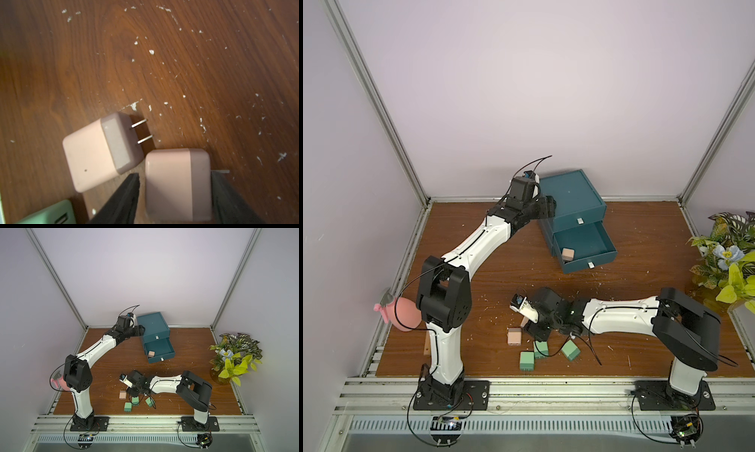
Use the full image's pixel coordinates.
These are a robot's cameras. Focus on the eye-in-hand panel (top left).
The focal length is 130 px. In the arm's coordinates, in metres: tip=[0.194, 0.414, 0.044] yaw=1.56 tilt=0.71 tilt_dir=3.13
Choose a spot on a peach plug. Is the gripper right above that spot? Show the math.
Peach plug: at (178, 191)
Spot straight below the gripper: (173, 182)
Offset right in the image ≈ 0.003 m
Offset up in the image ≈ -0.004 m
Image right, in the arm's axes = (cos(yaw), sin(yaw)) = (cos(1.56), sin(1.56)) = (0.011, 1.000)
Image up, in the arm's axes = (-sin(yaw), cos(yaw)) = (-1.000, 0.011)
Move = offset right × image right + offset up × image up = 0.003 × (0.011, 1.000) + (-0.004) × (-1.000, 0.011) = (0.004, 0.003) m
Target = tip + move = (0.194, 0.414) + (0.004, 0.003) = (0.198, 0.417) m
Length of the move = √(0.004² + 0.003²) = 0.005 m
Lined up (within 0.02 m)? 0.005 < 0.02, so yes
